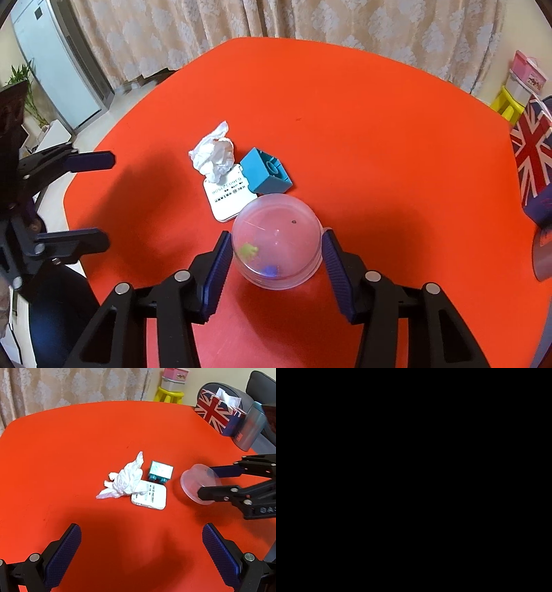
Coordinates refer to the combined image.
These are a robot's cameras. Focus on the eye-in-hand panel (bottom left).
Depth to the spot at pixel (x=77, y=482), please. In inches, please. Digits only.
8.1
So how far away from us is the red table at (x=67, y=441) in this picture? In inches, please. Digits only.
10.3
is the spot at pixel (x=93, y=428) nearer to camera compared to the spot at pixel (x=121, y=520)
No.
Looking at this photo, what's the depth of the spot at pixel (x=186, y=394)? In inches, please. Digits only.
55.1
